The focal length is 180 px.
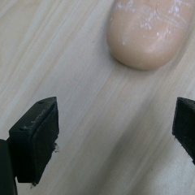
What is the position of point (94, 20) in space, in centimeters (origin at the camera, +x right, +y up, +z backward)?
(-0.2, 6.7, -15.4)

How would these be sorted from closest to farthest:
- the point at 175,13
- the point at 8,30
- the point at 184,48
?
the point at 175,13, the point at 184,48, the point at 8,30

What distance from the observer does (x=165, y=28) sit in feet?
0.389

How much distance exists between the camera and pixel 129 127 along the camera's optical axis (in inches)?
5.28

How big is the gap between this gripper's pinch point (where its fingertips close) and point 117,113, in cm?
2.4

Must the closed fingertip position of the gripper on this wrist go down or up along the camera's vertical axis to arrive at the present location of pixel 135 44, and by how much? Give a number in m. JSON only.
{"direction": "up", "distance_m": 0.044}

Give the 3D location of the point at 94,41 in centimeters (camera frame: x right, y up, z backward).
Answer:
(-0.2, 4.7, -15.0)

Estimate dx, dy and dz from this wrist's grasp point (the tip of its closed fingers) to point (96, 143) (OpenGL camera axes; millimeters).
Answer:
(-13, -27, -21)

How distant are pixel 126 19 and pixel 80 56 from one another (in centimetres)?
4.8

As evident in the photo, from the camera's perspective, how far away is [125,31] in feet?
0.400

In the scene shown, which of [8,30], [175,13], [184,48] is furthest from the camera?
[8,30]

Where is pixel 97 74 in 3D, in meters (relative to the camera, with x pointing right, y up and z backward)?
(0.000, 0.019, -0.144)

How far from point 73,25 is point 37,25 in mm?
33

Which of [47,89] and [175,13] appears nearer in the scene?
[175,13]

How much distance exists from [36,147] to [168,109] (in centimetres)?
10.1

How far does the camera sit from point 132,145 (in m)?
0.131

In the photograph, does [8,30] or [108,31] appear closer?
[108,31]

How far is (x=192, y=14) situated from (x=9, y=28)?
154 millimetres

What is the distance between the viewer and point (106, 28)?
15.1 cm

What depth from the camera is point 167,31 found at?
11.9 centimetres

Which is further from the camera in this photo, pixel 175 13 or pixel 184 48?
pixel 184 48

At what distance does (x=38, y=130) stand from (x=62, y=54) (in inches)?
3.71

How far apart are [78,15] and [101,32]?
2.7cm

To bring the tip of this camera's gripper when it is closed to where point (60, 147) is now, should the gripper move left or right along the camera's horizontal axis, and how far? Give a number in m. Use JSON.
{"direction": "left", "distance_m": 0.040}

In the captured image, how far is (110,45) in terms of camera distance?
131 mm

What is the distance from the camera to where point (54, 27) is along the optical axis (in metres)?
0.157

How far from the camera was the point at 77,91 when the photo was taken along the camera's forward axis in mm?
144
